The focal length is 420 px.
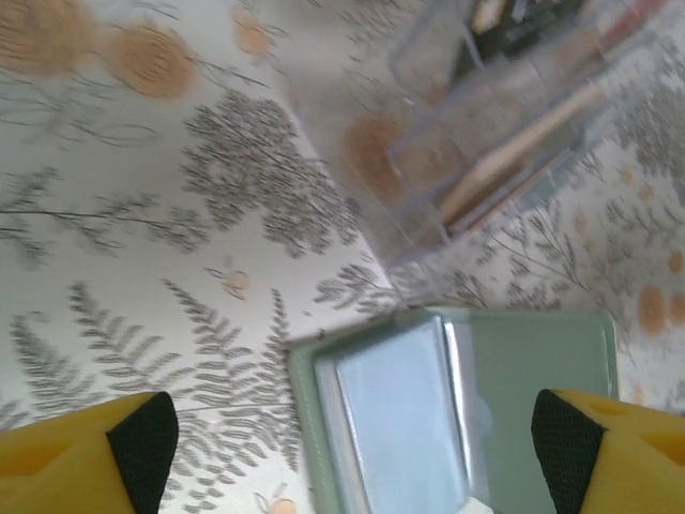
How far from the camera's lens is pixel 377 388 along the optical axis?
0.193m

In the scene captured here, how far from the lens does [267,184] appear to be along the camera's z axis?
0.178 meters

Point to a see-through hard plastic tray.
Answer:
(428,161)

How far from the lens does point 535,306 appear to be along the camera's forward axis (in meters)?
0.255

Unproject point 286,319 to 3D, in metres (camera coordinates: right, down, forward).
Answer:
(-0.026, 0.027, 0.180)

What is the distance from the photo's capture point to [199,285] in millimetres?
164

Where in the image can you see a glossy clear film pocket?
[391, 412]

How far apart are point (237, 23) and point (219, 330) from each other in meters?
0.128

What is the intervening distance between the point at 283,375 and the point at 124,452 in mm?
106

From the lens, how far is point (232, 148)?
172 millimetres

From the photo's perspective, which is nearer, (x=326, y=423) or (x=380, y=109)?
(x=326, y=423)

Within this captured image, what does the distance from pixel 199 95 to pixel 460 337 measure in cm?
16.6

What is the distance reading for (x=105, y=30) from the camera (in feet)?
0.497

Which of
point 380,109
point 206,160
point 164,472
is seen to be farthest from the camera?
point 380,109

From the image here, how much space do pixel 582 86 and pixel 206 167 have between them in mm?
157

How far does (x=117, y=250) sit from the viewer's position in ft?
0.494

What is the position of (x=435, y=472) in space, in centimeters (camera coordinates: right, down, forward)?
(4.4, 10.6, 20.3)

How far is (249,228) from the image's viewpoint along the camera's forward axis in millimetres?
174

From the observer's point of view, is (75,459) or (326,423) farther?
(326,423)
